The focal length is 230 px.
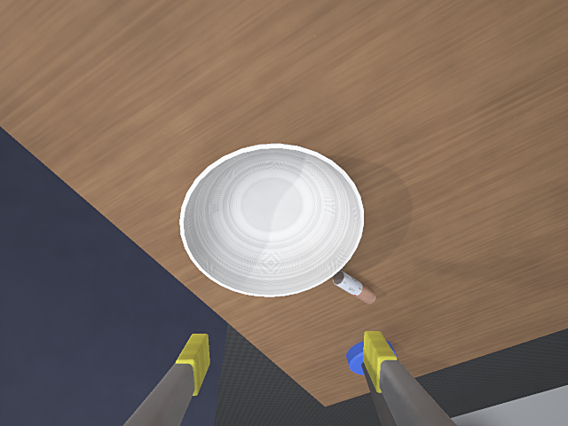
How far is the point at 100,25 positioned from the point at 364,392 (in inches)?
29.10

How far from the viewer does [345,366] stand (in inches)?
18.21

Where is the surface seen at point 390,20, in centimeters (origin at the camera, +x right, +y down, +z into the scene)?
(8.6, -15.5, 18.4)

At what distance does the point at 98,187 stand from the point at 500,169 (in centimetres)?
43.8

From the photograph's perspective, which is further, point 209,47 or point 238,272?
point 238,272

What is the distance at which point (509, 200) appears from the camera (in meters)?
0.285

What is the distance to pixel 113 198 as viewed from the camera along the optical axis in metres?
0.241

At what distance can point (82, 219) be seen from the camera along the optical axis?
1.914 feet

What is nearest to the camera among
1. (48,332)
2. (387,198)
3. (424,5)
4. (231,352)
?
(424,5)

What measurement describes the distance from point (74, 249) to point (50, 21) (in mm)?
537

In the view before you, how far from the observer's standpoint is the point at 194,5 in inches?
6.69

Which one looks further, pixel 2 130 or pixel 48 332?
pixel 2 130

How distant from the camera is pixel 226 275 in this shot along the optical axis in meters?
0.245

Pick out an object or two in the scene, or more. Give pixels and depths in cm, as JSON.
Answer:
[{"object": "battery", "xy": [354, 287], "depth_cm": 31.4}, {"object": "bowl", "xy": [272, 220], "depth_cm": 26.6}]

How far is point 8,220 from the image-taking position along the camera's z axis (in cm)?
45.0

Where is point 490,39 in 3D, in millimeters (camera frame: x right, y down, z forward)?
(178, -149, 197)

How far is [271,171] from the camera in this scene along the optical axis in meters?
0.234

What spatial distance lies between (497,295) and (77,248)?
865 mm
